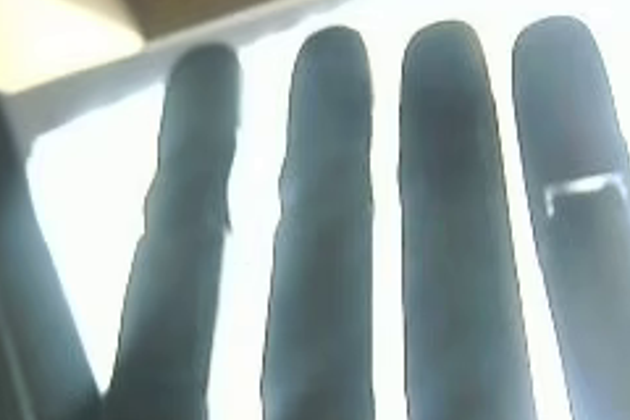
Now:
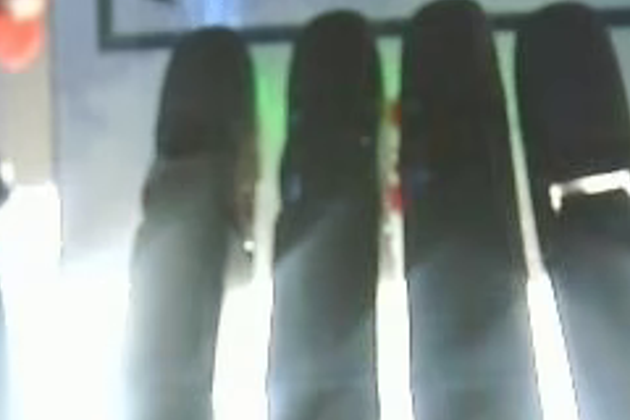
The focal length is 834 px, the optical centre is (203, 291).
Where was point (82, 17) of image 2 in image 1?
out of view
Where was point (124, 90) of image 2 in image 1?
out of view
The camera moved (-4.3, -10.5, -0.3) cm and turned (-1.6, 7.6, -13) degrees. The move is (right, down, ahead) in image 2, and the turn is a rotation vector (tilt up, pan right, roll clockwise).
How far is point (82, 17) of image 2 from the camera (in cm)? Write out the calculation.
Match in image 1: out of view, so can't triangulate
Depth ≈ 18.5 cm
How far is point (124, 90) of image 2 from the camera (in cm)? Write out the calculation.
Match in image 1: out of view, so can't triangulate
Depth ≈ 18.4 cm
